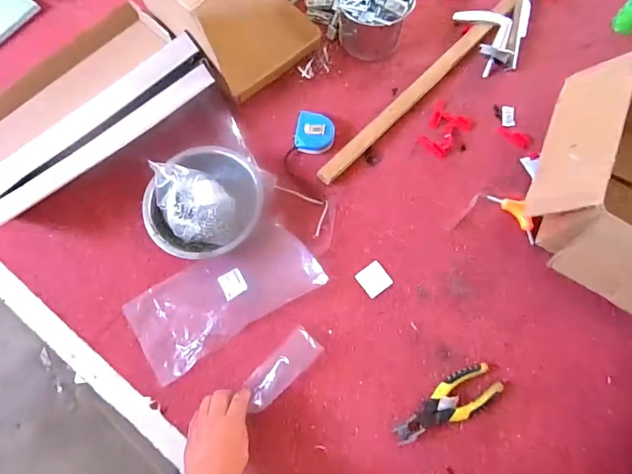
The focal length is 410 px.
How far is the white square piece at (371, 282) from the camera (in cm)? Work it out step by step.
Edge pixels: (365, 267), (383, 291)
Actual size ≈ 4.8 cm
Size in pixels = √((383 - 365)² + (291 - 267)²) = 30 px
Depth = focal length × actual size / size in pixels = 410 × 4.8 / 30 = 65.6 cm
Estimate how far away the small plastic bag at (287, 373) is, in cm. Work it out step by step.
Edge pixels: (317, 341), (249, 412)
Actual size ≈ 14.3 cm
Size in pixels = √((317 - 249)² + (412 - 341)²) = 98 px
Depth = focal length × actual size / size in pixels = 410 × 14.3 / 98 = 59.8 cm
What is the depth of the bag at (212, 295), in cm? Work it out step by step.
Edge pixels: (141, 350), (304, 244)
Actual size ≈ 29.4 cm
Size in pixels = √((304 - 141)² + (350 - 244)²) = 194 px
Depth = focal length × actual size / size in pixels = 410 × 29.4 / 194 = 62.1 cm
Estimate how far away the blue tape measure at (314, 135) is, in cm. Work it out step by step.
Edge pixels: (314, 112), (314, 154)
Actual size ≈ 7.2 cm
Size in pixels = 154 - 112 = 42 px
Depth = focal length × actual size / size in pixels = 410 × 7.2 / 42 = 70.3 cm
